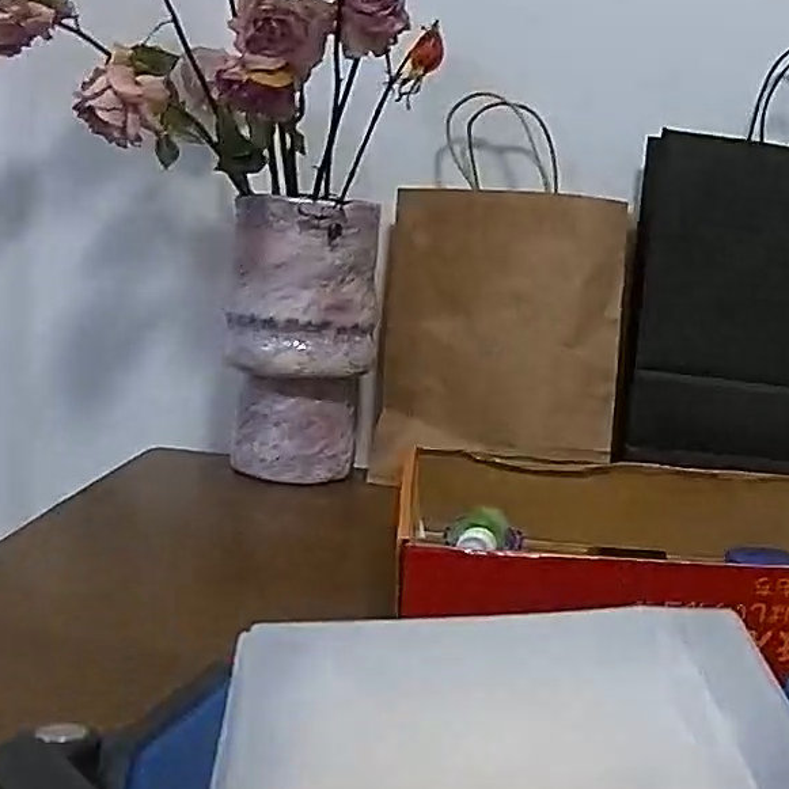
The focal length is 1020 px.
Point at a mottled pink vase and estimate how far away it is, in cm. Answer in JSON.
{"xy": [306, 258], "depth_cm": 79.1}
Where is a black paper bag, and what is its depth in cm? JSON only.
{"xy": [781, 288], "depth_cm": 80.4}
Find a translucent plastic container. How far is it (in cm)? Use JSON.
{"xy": [577, 785], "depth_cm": 11.5}
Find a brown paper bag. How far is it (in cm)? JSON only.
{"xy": [501, 288], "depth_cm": 85.5}
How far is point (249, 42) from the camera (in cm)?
67.4
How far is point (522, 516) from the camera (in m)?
0.722
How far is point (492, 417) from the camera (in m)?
0.859
